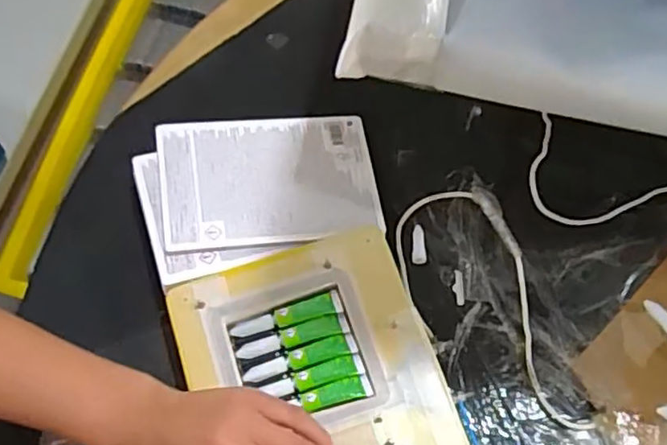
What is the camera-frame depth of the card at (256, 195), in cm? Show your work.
Edges: (160, 190), (374, 173)
Physical span across the line of sight ≈ 17.1 cm
Apparent span = √((374 - 160)² + (190 - 173)²) = 215 px
Focal length ≈ 630 px
Distance = focal length · physical span / apparent span = 630 · 17.1 / 215 = 50.1 cm
